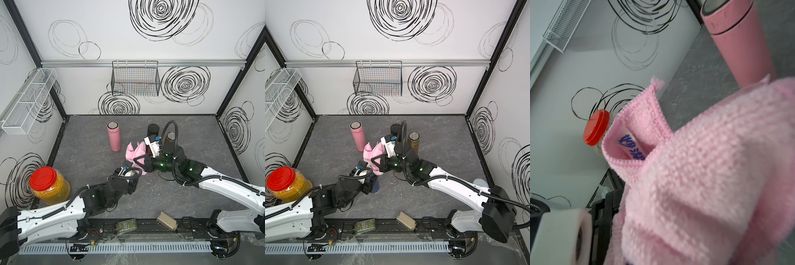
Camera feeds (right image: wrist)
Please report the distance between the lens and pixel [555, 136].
54.1 cm.

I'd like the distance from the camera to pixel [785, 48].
33.8 cm.

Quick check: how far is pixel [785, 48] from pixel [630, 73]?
49.2 cm.

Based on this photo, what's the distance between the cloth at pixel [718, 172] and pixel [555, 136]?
64.5 cm.

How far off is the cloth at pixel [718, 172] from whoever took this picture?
4.2 cm.

